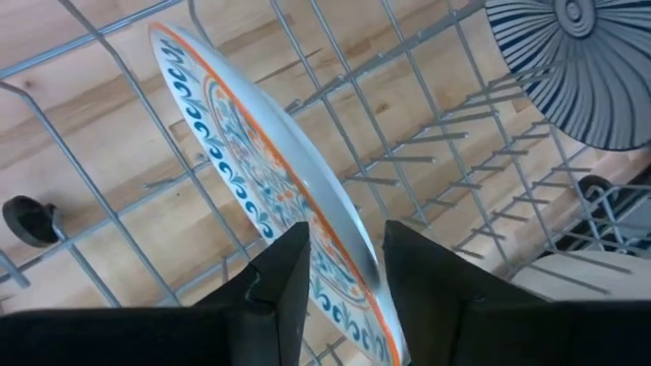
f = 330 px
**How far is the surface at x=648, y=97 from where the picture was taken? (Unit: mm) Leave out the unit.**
211

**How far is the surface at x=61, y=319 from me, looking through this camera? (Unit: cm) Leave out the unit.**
3.5

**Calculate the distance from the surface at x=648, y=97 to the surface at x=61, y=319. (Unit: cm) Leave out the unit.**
30.3

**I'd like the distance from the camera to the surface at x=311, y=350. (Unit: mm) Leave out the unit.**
336

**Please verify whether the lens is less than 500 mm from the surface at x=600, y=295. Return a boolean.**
true

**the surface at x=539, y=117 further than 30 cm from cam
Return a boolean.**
true

